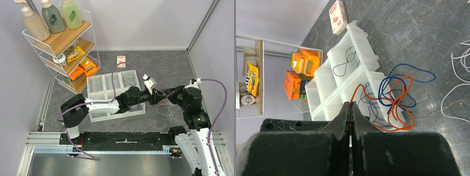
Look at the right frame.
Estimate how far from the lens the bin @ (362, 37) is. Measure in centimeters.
It's about 42.8 centimeters away.
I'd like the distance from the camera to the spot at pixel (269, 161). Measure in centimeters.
The depth is 3.0 centimeters.
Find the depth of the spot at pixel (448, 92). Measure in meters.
It's about 0.281 meters away.
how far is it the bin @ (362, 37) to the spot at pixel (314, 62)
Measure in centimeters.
approx 32.9 centimeters
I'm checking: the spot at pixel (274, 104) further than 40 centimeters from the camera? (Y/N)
Y.
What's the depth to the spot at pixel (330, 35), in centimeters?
Its depth is about 61.7 centimeters.
